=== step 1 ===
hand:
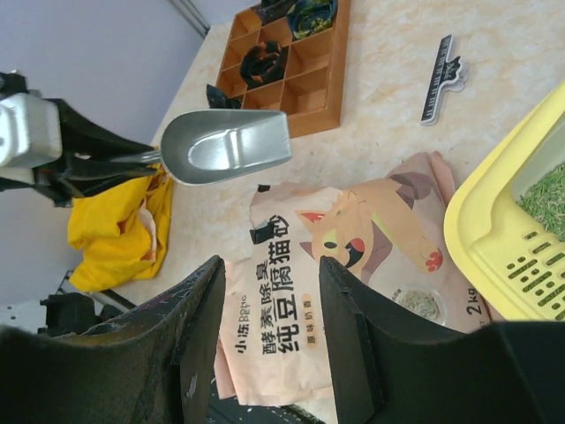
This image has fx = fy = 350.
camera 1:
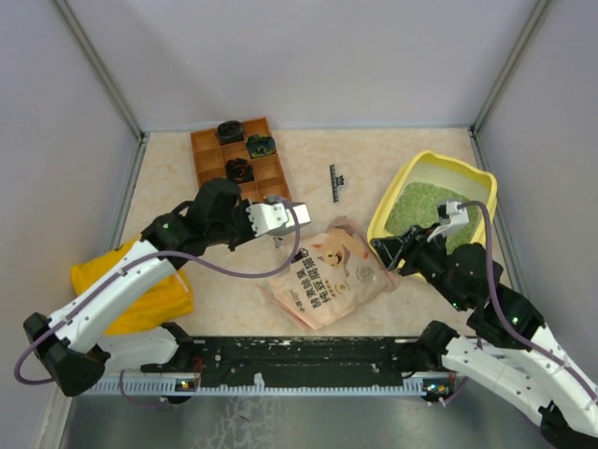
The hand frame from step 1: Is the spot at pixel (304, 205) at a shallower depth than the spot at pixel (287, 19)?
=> yes
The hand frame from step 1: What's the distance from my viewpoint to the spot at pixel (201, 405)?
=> About 10.1 cm from the camera.
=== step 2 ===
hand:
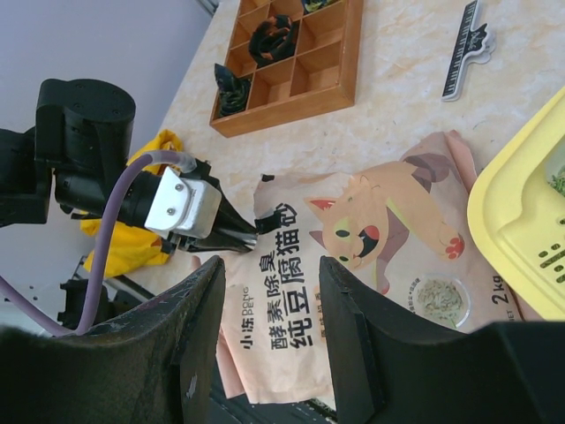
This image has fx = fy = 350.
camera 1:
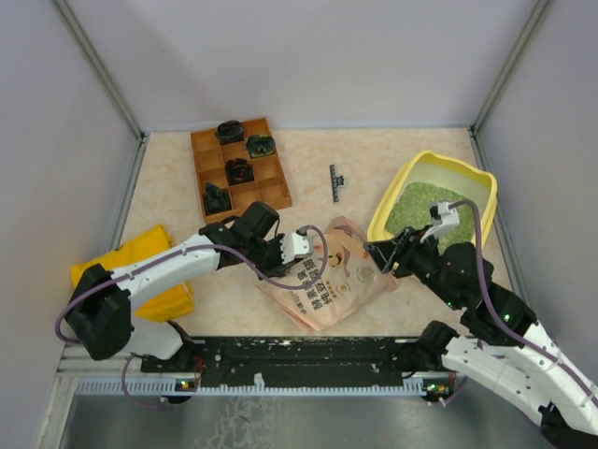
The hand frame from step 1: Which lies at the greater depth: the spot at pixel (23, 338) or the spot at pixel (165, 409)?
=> Looks like the spot at pixel (165, 409).
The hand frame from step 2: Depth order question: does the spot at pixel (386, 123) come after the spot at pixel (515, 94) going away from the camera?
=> yes
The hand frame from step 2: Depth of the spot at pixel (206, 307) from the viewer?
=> It's about 10.4 cm away.
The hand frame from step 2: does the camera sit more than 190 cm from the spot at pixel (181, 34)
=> no
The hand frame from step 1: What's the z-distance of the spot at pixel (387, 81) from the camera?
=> About 53.0 cm from the camera.
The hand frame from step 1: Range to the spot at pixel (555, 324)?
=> It's about 3.4 cm away.
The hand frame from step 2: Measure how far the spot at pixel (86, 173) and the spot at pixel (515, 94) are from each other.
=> My estimate is 45.7 cm.
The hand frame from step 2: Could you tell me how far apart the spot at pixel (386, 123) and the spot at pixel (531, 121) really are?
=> Around 20.0 cm.
